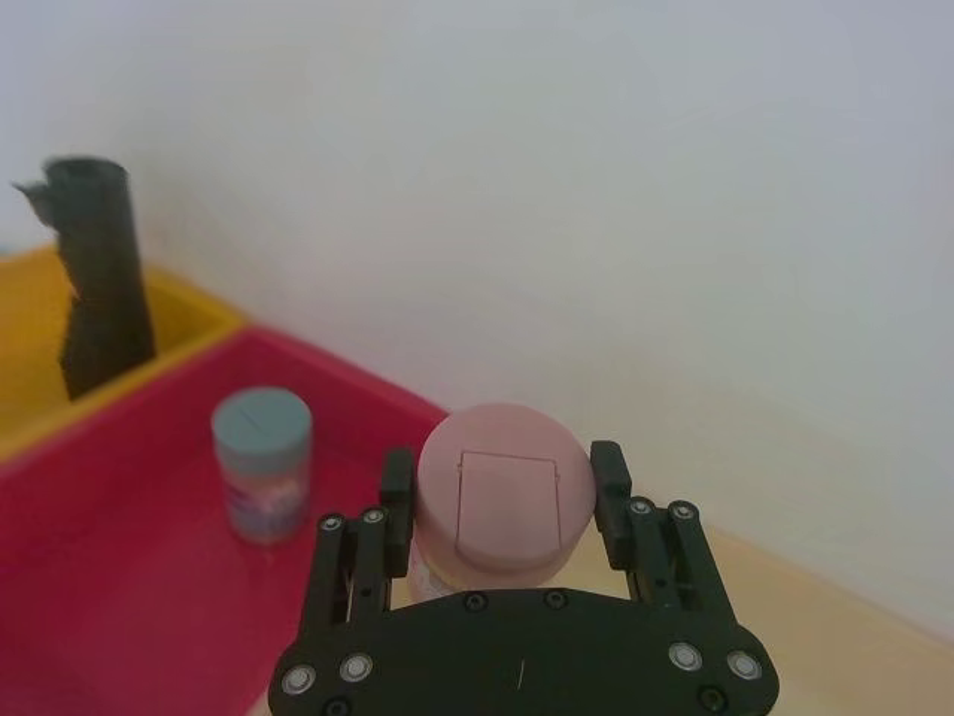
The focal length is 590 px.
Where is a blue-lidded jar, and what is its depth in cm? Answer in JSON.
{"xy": [260, 424], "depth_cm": 30.1}
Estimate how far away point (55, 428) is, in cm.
29.2
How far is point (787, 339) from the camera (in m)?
0.253
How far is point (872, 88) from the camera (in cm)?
20.0
